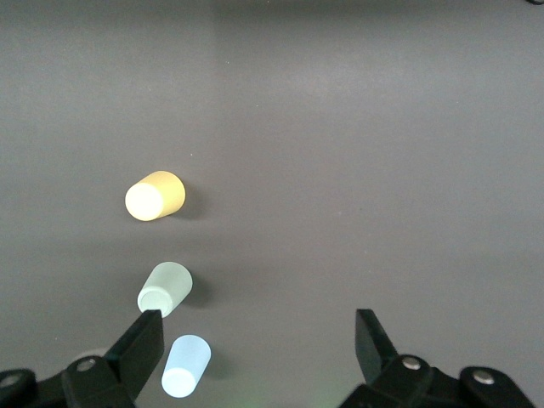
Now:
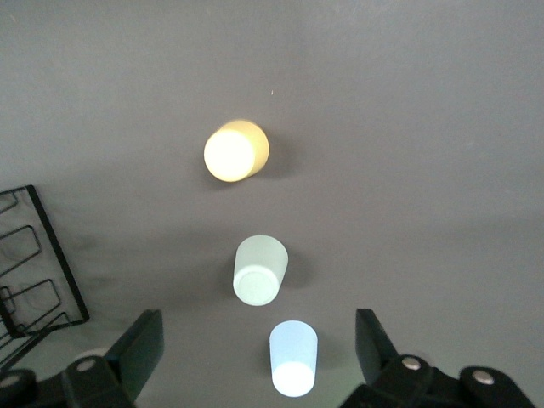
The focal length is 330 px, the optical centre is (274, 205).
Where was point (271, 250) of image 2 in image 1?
[178, 275]
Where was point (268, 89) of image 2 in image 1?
[189, 151]
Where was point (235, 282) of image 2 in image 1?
[140, 297]
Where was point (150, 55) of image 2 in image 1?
[100, 112]
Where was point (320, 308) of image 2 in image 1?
[215, 327]
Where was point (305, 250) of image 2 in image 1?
[207, 278]
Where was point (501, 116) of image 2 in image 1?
[362, 195]
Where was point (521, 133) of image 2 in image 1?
[376, 210]
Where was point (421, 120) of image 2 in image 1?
[303, 190]
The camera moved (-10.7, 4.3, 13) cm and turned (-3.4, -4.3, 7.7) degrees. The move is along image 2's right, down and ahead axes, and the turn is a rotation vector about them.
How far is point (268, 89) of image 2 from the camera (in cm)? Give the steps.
Match in image 1: (189, 151)
Lens distortion: small
Corrected for the turn = (189, 151) rotated by (3.4, 4.3, -7.7) degrees = (206, 142)
Disparity in x = 206 − 268 = -62 px
Pixels from centre = 206 − 274 = -68 px
Depth = (focal length × move right − pixels from centre × move ahead) ÷ disparity = (330 × (-10.7) − (-68) × 13) ÷ (-62) = (-3531 − (-884)) ÷ (-62) = -2647 ÷ (-62) = 42.7 cm
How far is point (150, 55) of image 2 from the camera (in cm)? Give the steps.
Match in image 1: (100, 112)
Lens distortion: small
Corrected for the turn = (100, 112) rotated by (3.4, 4.3, -7.7) degrees = (116, 117)
Disparity in y = 117 − 55 = 62 px
Pixels from centre = 117 − 205 = -88 px
Depth = (focal length × move down − pixels from centre × move ahead) ÷ disparity = (330 × 4.3 − (-88) × 13) ÷ 62 = (1419 − (-1144)) ÷ 62 = 2563 ÷ 62 = 41.3 cm
